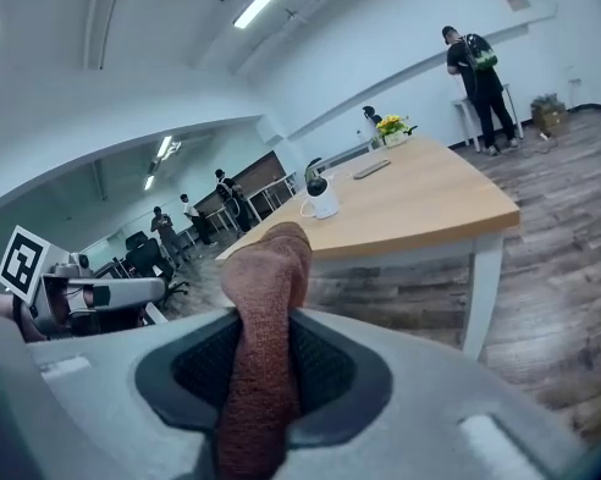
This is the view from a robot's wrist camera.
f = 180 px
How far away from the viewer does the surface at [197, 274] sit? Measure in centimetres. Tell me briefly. From where the picture was taken, the surface at [197, 274] is about 311.7cm away.
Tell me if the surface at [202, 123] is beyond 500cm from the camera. No
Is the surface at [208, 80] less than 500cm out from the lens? Yes
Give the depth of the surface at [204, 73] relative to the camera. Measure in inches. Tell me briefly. The range from the camera to the surface at [204, 73] is 83.0in.
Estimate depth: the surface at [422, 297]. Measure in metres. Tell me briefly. The surface at [422, 297] lies at roughly 0.963m from the camera.
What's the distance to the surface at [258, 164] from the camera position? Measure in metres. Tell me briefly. The camera is separated from the surface at [258, 164] by 4.156m.
